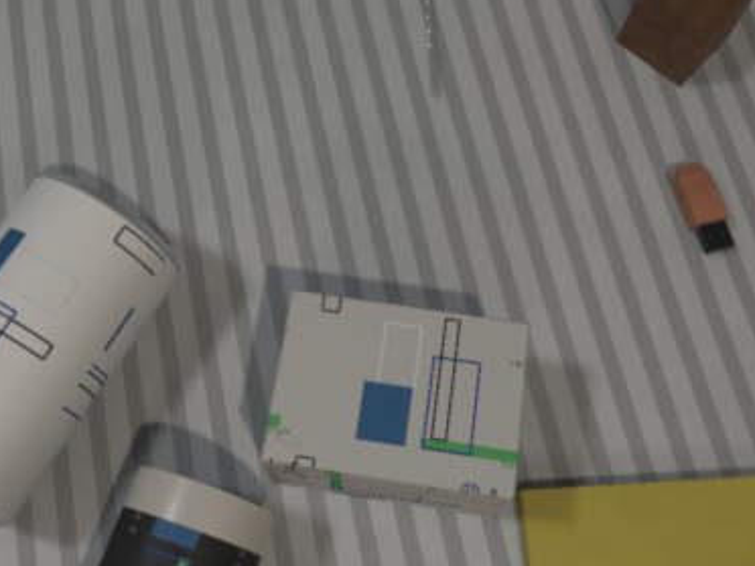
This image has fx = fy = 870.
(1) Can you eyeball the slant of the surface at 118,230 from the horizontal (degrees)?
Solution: 32
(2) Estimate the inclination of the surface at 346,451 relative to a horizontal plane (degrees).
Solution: 0
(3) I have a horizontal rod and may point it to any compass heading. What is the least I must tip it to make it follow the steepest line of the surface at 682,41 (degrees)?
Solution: 90
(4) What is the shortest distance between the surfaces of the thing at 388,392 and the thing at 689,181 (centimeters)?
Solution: 10.0
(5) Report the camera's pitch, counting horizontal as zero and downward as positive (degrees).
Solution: 68
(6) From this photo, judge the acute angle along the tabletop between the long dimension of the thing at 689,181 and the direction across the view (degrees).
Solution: 75
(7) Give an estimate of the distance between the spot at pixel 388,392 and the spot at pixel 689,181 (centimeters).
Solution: 17.5
